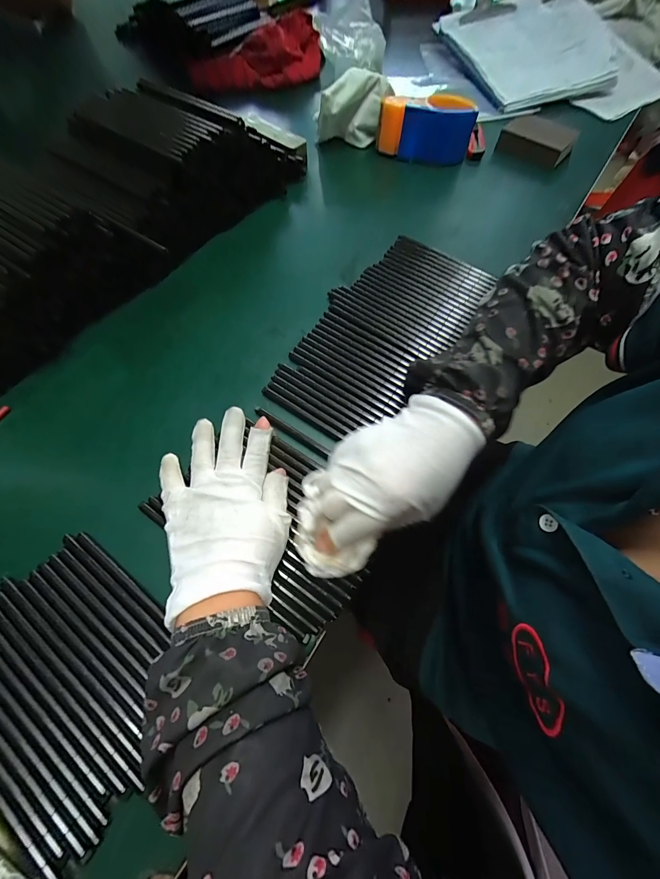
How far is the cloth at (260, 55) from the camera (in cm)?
56.4
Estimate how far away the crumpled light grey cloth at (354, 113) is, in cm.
46.4
